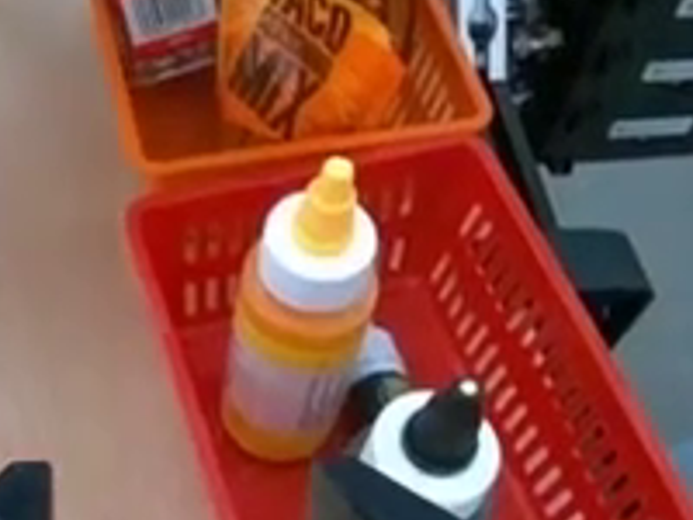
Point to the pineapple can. Pineapple can not found
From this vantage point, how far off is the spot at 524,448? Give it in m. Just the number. 0.350
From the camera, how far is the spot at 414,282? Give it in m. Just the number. 0.387
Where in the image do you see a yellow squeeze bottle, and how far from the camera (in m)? 299,317, 0.279 m
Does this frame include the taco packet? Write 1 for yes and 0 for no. 1
